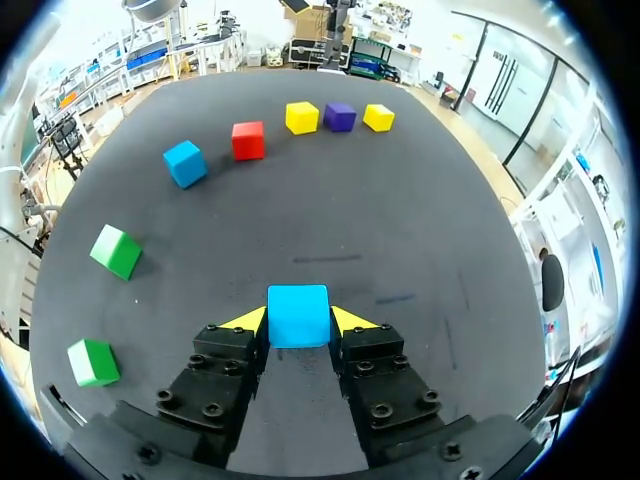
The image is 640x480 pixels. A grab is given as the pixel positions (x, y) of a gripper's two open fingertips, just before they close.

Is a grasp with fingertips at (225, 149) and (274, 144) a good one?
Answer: Yes

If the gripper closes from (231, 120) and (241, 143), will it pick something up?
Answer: No

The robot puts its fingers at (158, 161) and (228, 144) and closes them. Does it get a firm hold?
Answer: No

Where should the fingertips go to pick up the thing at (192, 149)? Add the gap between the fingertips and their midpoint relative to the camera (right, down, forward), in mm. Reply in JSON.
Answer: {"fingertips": [[159, 189], [212, 152]], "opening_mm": 69, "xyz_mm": [-119, -64, 180]}

